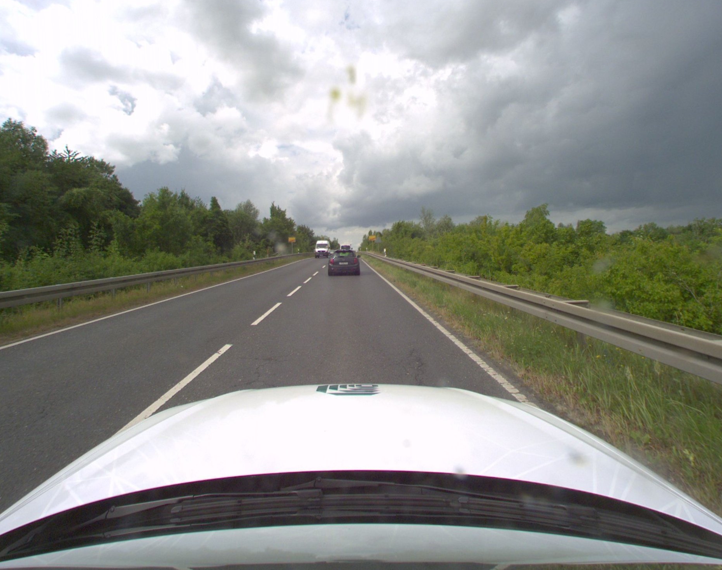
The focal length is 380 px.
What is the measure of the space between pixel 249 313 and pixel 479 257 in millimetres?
10186

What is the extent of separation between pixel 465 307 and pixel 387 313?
1681 millimetres

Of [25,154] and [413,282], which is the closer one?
[413,282]

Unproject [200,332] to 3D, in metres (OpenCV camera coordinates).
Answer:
(-2.96, 0.84, 6.90)

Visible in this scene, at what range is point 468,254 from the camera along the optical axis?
15.8 meters

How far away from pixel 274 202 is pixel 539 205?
40179 millimetres

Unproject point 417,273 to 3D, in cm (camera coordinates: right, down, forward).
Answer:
(230, -52, 1602)

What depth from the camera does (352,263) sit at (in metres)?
19.6

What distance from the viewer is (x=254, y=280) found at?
18.3 m

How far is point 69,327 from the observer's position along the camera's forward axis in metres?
7.29

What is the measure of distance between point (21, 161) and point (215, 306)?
33.5 m

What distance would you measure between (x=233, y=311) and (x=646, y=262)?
8.53m

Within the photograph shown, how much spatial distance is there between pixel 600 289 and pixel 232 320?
727 cm

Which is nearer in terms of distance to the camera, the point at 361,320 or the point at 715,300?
the point at 715,300

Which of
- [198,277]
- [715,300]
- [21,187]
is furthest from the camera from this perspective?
[21,187]

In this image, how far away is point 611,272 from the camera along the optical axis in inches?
282

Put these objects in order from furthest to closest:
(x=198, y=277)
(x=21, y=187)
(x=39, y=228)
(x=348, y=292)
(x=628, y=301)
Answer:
(x=39, y=228), (x=21, y=187), (x=198, y=277), (x=348, y=292), (x=628, y=301)

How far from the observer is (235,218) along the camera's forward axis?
2197 inches

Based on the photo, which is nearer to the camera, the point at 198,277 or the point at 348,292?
the point at 348,292

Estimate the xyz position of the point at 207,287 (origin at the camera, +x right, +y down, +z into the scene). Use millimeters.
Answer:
(-6034, 86, 14536)

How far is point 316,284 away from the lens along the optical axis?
15769mm

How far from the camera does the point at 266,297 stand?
1156 centimetres

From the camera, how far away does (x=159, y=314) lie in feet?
28.6
